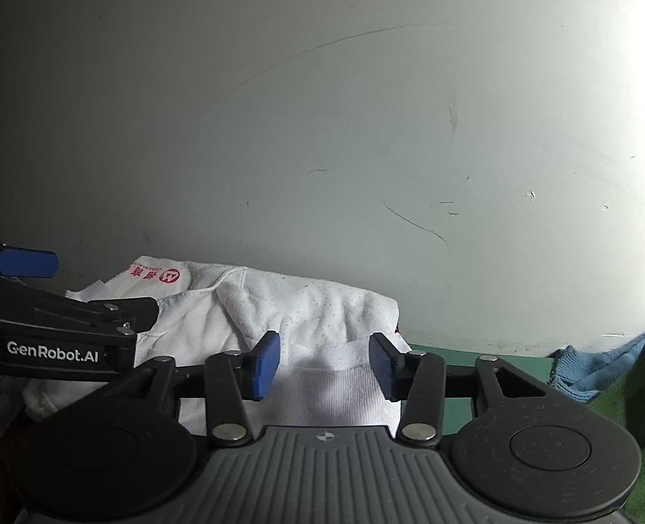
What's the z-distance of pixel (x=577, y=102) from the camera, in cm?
It's roughly 18.0 cm from the lens.

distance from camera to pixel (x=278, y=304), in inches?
Around 9.0 in.

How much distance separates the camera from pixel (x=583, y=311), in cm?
Around 26.8 cm.

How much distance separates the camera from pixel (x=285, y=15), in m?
0.199 m, roughly.

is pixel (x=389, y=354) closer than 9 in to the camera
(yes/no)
yes

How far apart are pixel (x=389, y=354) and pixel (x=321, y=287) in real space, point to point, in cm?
Roughly 15.2 cm in a straight line.

